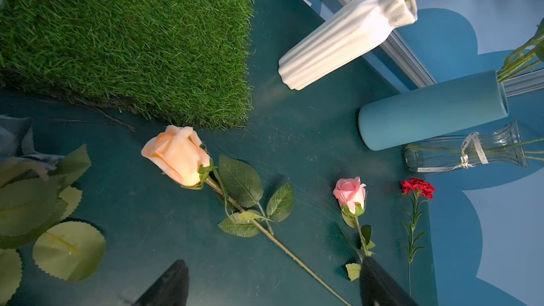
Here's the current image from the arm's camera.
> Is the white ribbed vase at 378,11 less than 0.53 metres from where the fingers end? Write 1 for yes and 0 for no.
1
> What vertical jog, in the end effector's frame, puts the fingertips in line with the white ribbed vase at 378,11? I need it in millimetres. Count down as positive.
-98
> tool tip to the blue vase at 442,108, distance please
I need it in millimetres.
374
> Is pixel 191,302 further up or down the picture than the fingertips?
down
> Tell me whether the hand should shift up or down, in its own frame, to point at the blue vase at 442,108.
down
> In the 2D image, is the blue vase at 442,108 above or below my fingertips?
above
